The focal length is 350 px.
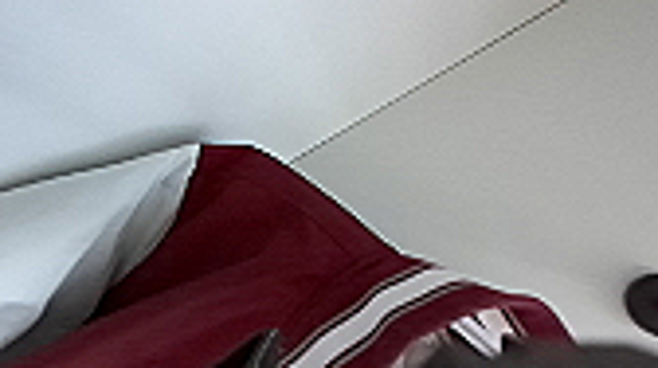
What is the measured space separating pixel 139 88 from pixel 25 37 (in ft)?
0.207

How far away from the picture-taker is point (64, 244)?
22.4cm

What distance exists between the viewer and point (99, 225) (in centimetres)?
23.3

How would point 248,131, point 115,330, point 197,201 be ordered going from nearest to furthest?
1. point 115,330
2. point 197,201
3. point 248,131

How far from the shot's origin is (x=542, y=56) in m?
0.358

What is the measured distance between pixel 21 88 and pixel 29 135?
0.115ft

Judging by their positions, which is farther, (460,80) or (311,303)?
(460,80)

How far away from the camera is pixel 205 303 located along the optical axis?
0.195m

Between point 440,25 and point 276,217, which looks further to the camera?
point 440,25

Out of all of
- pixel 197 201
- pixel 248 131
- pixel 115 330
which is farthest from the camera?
pixel 248 131

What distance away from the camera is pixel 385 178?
377 mm

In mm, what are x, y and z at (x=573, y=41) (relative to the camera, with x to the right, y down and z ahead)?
(254, -155, 355)

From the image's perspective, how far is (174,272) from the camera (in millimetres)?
249

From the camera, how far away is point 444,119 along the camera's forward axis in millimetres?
372

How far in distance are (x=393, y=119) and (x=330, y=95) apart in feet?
0.270

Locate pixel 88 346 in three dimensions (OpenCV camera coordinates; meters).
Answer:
(-0.130, 0.084, 0.192)

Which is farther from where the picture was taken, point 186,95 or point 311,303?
point 186,95

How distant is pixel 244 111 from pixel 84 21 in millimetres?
127

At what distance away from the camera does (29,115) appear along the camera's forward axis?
218 mm

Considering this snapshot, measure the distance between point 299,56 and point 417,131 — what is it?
6.13 inches

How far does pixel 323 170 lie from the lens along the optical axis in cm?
38.7

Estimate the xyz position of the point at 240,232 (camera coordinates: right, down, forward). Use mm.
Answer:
(-55, 26, 233)

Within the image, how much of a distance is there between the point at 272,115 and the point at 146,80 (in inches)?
4.30
